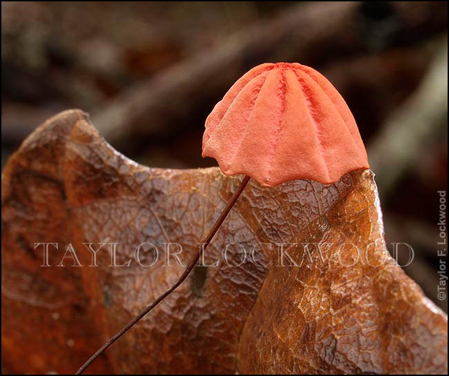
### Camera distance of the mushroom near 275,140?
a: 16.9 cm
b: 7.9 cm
b: 7.9 cm

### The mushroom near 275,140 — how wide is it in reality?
1.3 cm

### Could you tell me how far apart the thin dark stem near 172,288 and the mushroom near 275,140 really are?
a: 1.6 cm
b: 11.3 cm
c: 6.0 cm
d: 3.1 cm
a: 1.6 cm

